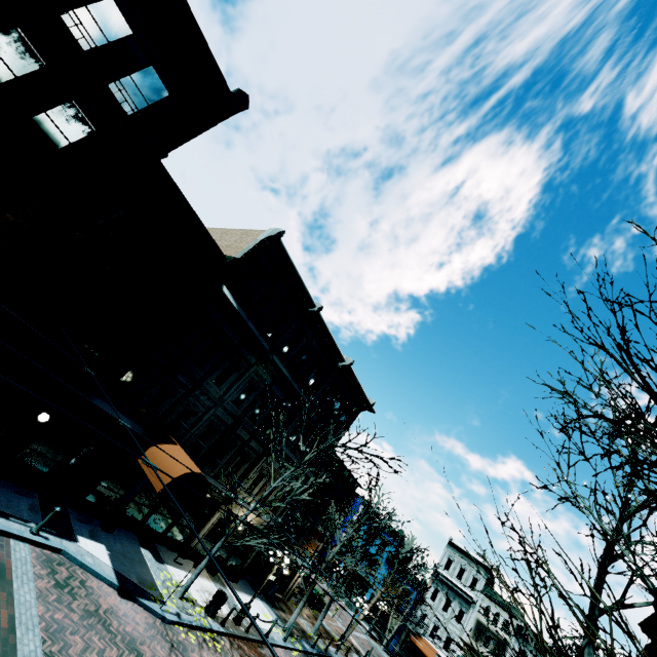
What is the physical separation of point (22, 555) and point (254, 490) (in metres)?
11.6

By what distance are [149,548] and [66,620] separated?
7.06 metres

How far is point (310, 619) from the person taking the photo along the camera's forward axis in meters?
25.3

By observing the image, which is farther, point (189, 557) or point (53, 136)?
point (189, 557)

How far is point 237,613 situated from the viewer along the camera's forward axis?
1565 cm

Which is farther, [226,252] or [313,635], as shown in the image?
[313,635]

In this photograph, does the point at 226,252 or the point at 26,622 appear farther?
the point at 226,252

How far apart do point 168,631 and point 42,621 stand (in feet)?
16.3

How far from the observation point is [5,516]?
10016 mm

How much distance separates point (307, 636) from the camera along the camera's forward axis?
21469mm

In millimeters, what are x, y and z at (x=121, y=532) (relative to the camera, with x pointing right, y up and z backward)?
(-9180, -9043, -14578)

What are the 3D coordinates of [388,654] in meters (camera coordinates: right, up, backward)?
(6.69, -36.31, -36.59)

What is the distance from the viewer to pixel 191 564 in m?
17.3

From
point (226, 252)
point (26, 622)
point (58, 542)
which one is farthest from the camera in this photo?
point (226, 252)

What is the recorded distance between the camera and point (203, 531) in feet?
57.9

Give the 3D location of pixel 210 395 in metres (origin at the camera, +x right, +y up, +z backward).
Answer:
(-5.86, -3.35, -16.38)

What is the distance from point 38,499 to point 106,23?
16.4 meters

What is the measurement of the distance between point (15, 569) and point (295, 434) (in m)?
13.8

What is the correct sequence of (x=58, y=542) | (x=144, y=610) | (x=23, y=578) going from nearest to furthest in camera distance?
(x=23, y=578)
(x=58, y=542)
(x=144, y=610)

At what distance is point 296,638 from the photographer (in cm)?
1972

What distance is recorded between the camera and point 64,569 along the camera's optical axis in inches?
404

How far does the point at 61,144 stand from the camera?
10359 millimetres

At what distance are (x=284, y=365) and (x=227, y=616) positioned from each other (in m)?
11.7
